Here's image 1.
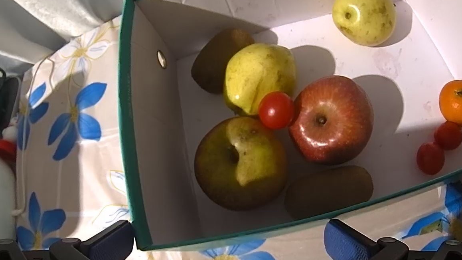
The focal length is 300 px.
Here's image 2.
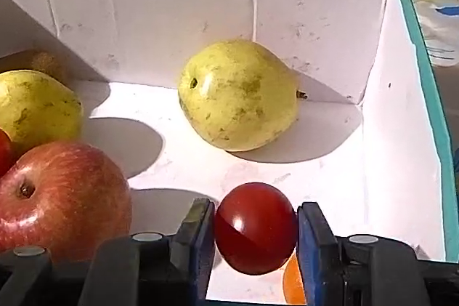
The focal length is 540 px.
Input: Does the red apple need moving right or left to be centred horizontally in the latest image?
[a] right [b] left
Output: [a] right
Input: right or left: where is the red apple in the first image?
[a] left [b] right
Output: [b] right
